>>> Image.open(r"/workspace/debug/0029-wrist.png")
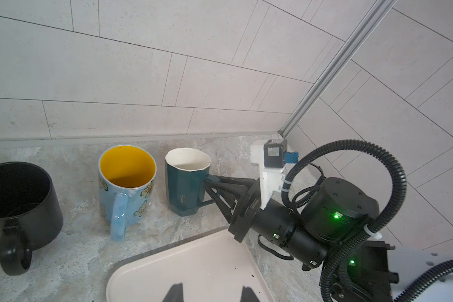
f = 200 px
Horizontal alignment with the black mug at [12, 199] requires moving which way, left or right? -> left
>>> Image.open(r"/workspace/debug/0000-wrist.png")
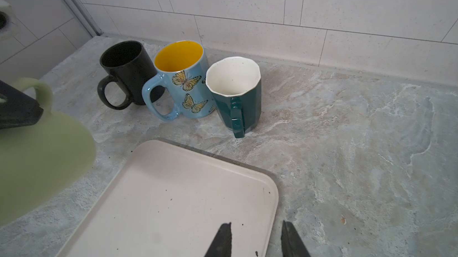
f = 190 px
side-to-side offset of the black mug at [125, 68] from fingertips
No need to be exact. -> 0.24 m left
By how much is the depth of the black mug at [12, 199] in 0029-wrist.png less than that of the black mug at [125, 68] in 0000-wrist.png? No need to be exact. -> 0.05 m
